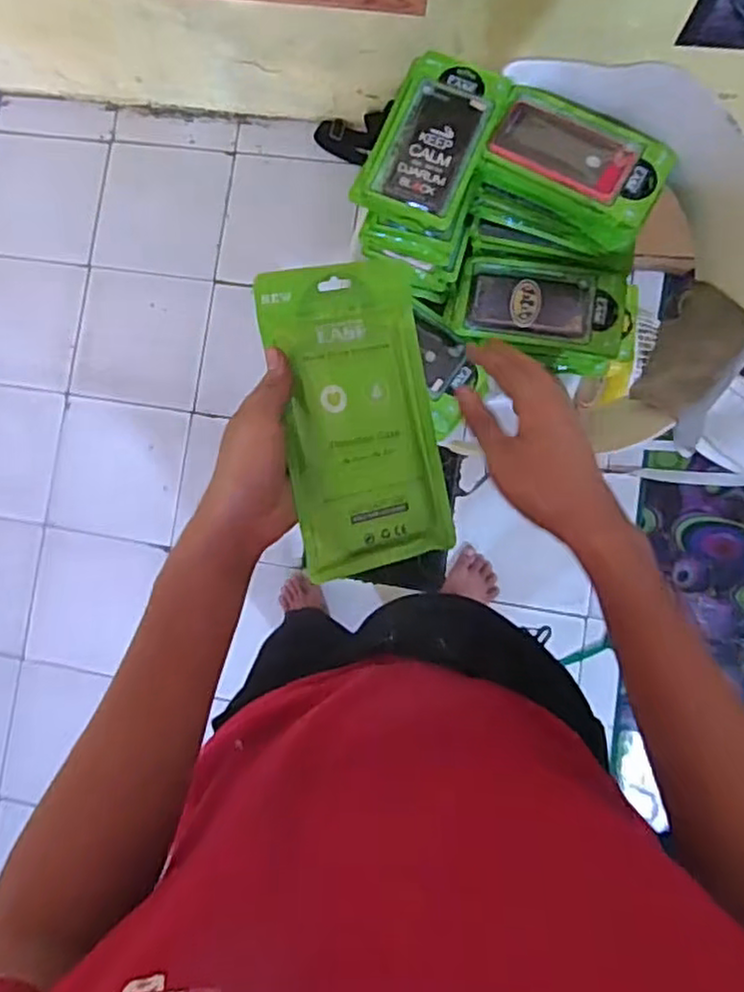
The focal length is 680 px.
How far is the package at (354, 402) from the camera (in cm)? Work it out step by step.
Opposite edges: (327, 265), (382, 570)
Real size: about 21.6 cm
Size in pixels = sqrt((382 - 327)^2 + (570 - 265)^2) = 310 px
Depth = focal length * real size / size in pixels = 680 * 21.6 / 310 = 47.4 cm
